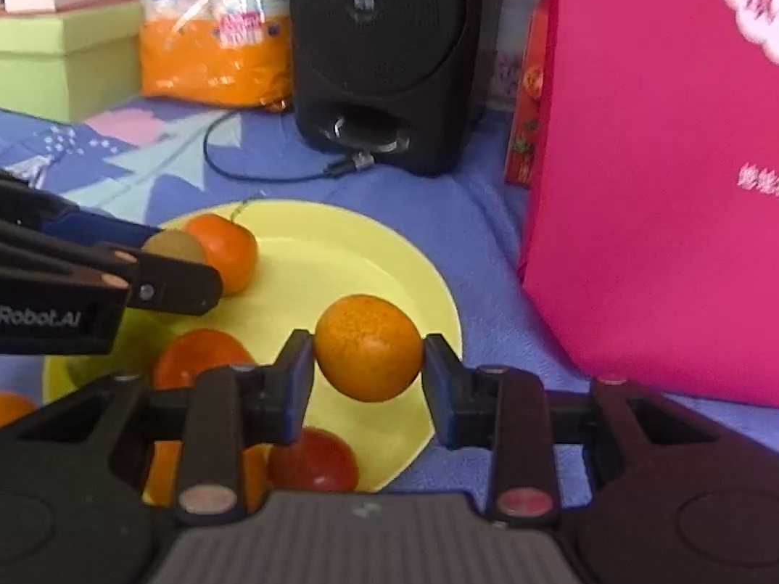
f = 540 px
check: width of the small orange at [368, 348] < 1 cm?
no

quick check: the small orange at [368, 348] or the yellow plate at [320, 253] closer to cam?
the small orange

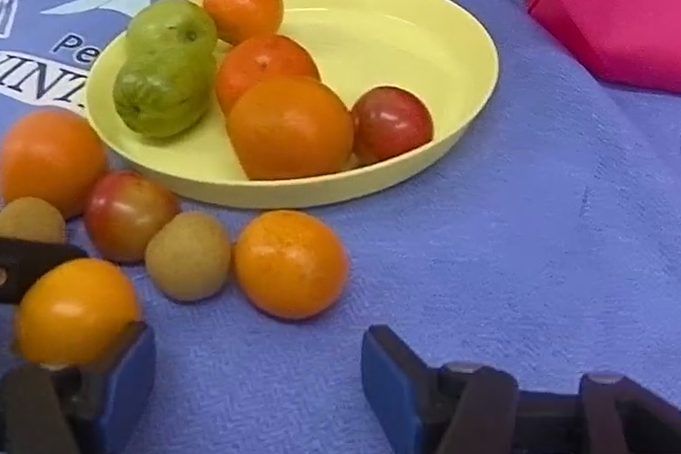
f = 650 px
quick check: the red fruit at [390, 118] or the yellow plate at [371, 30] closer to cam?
the red fruit

